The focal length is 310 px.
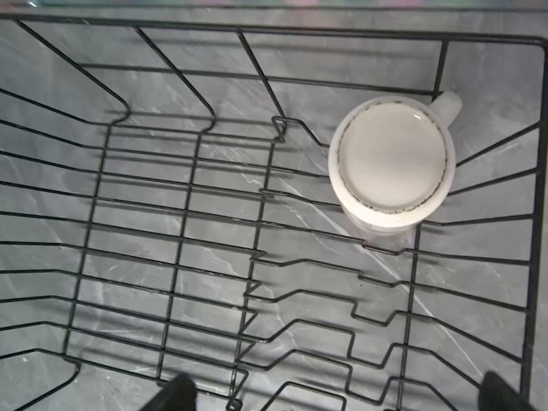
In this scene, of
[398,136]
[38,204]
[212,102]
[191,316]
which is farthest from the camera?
[38,204]

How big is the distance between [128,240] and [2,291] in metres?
0.167

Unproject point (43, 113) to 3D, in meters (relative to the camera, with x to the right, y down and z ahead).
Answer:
(-0.270, -0.102, 0.430)

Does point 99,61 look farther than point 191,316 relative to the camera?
Yes

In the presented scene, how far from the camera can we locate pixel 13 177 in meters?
0.429

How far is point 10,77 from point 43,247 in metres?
0.211

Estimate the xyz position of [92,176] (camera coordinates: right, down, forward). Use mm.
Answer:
(-198, -30, 393)

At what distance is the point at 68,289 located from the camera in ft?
1.258

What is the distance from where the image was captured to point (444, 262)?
26.2cm

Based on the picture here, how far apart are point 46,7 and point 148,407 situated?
52.5 centimetres

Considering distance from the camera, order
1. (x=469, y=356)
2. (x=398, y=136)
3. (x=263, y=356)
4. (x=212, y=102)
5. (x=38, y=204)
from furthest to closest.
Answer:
(x=38, y=204), (x=212, y=102), (x=263, y=356), (x=469, y=356), (x=398, y=136)

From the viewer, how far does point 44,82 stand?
437 millimetres

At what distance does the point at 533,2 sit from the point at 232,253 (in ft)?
1.231

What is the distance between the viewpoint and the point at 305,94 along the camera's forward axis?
325mm

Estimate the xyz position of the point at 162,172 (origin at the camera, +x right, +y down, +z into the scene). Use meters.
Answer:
(-0.116, -0.033, 0.363)

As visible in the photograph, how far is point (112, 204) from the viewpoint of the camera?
378mm

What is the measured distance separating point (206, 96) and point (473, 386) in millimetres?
376

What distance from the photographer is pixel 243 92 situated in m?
0.348

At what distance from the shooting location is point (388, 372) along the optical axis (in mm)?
266

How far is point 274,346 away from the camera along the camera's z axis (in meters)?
0.302

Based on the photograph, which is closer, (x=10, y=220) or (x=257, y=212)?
(x=257, y=212)

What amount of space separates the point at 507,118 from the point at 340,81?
16.4 centimetres

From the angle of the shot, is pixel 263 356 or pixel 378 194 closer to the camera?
pixel 378 194
